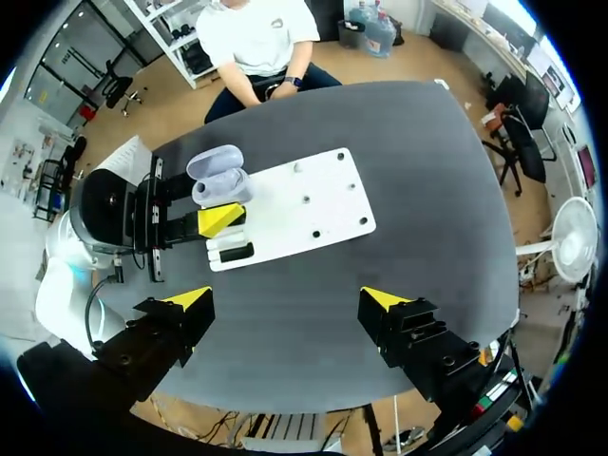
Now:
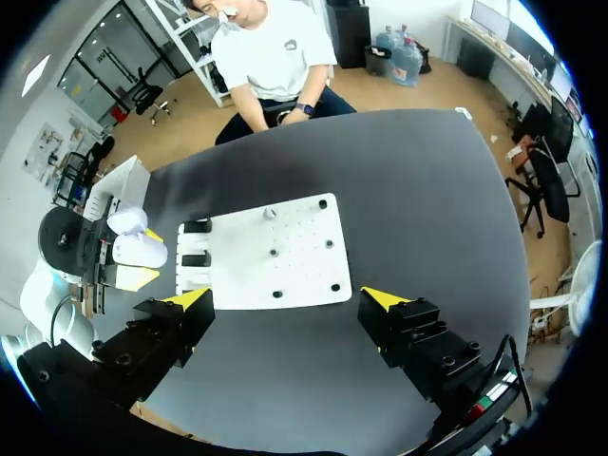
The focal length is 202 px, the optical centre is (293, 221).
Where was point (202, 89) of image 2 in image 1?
[175, 73]
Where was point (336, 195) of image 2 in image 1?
[350, 149]
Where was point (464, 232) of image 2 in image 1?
[451, 175]
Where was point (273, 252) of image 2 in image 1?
[306, 198]
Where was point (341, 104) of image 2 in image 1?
[325, 77]
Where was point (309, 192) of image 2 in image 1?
[325, 148]
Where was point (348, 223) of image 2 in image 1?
[363, 170]
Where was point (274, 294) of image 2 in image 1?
[313, 234]
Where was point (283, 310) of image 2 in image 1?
[320, 248]
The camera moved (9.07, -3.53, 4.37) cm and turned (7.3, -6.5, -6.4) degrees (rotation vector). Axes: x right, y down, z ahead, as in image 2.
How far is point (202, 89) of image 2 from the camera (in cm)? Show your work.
Match in image 1: (175, 73)
Lens distortion: too large to triangulate
Estimated depth: about 208.2 cm
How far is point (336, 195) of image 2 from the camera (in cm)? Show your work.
Match in image 1: (350, 149)
Lens distortion: too large to triangulate
Estimated depth: about 30.7 cm
